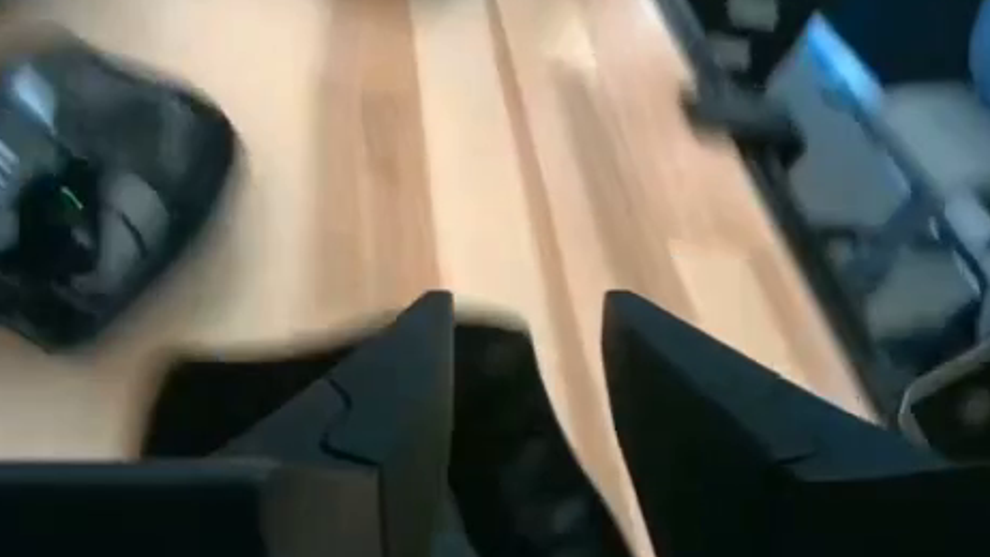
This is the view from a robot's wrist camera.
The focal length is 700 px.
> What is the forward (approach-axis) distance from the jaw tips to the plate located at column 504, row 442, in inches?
About 2.0 in.
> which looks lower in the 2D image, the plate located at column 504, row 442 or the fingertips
The plate located at column 504, row 442.
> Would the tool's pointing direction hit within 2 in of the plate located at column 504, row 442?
No.
